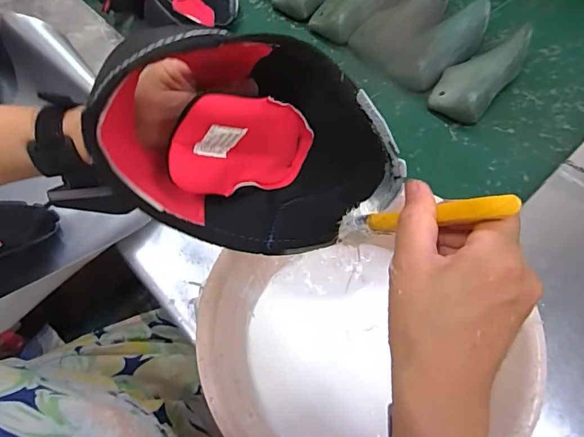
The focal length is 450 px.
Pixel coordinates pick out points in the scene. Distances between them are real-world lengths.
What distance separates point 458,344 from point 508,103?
641 mm

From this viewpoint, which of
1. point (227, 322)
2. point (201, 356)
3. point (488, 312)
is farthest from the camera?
point (227, 322)

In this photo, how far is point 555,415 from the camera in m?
0.487

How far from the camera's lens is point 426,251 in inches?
9.85

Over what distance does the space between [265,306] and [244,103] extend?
1.000ft

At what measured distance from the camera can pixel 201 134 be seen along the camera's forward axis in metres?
0.281

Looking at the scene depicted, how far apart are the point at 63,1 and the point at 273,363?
0.823 m

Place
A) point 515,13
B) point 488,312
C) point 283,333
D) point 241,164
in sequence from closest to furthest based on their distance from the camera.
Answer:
point 488,312
point 241,164
point 283,333
point 515,13

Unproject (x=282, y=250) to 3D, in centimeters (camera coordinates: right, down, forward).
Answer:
(-0.7, 2.4, 33.7)

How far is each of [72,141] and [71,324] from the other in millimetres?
350

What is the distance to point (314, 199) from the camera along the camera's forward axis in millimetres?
362

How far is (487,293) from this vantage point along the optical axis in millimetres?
224

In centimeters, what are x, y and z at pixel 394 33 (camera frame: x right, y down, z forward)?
(18.4, -33.3, 81.0)

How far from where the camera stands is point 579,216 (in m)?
0.610

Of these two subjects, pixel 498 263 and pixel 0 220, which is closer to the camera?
pixel 498 263

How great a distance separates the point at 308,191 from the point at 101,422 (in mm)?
218

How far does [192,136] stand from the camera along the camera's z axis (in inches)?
11.11

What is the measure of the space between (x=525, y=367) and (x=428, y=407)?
0.215m

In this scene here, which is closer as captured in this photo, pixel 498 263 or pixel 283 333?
pixel 498 263

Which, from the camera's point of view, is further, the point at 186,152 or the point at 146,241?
the point at 146,241

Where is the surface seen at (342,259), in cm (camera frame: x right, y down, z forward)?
(6.2, 5.0, 54.9)

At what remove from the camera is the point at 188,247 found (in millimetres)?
588

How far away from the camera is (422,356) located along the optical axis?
0.232 m
